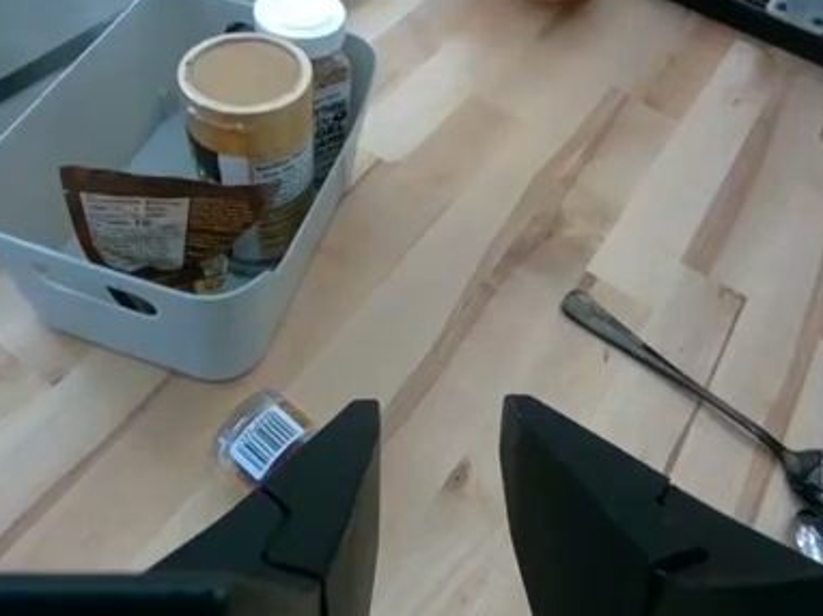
Operator: Relative to the small barcoded jar at (266, 434), is the white bin at (93, 117) on the left or the right in the image? Format: JSON
Robot: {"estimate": "left"}
Operator: If the robot picked up the brown packet, which way would it have to carry it in the image to reach the white bin at (93, 117), down or up? Format: JSON
Robot: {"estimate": "up"}
Operator: For the gripper to distance itself from the tan-lidded jar at (246, 74), does it need to move left or right? Format: JSON
Robot: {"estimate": "right"}
Operator: Which horizontal direction should the brown packet be moved so that it is in the centre of the image, not off to one side? Format: JSON
Robot: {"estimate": "right"}
Operator: To be placed on the small barcoded jar at (266, 434), does the tan-lidded jar at (246, 74) have to go down or up in the frame? Format: JSON
Robot: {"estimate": "down"}
